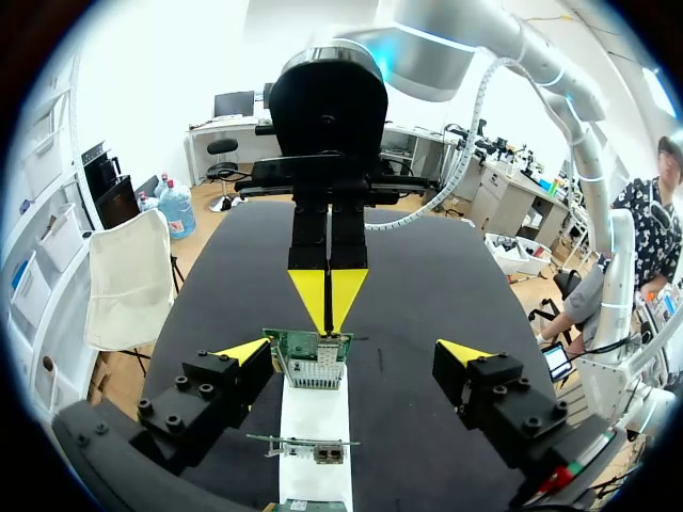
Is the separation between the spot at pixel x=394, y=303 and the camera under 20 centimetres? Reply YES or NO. NO
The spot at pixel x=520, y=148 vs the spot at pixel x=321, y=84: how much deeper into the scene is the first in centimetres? Around 200.9 centimetres deeper.
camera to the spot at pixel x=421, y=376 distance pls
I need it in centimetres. 27.4 centimetres.
